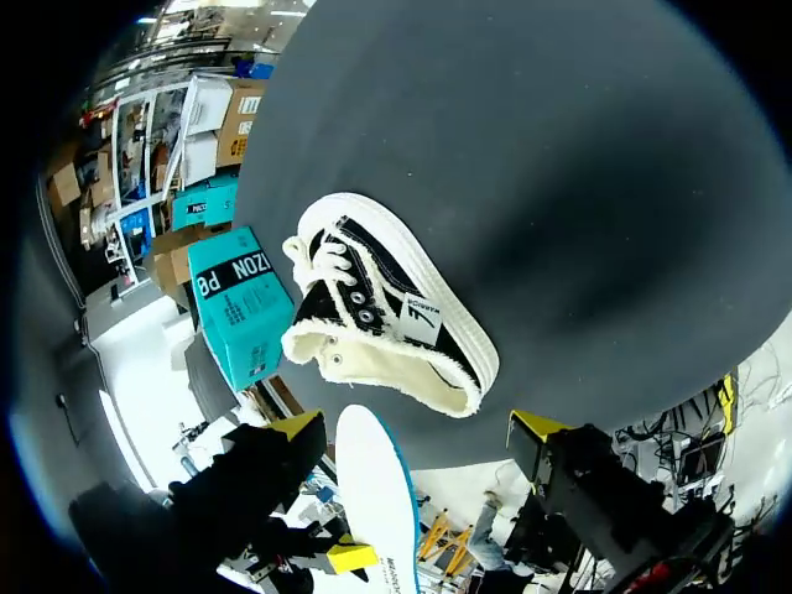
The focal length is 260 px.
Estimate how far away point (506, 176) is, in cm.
16.3
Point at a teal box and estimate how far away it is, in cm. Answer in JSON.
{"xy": [241, 303], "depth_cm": 37.1}
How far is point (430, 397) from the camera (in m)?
0.237
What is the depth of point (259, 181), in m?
0.366
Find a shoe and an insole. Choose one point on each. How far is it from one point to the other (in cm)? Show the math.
Shoe: pixel (385, 316), depth ≈ 18.8 cm
Insole: pixel (378, 496), depth ≈ 17.0 cm
Gap across the image ≈ 14.5 cm
Depth gap = 18.8 − 17.0 = 1.8 cm
Total distance = √(gap across the image² + depth gap²) = √(14.5² + 1.8²) = 14.6 cm
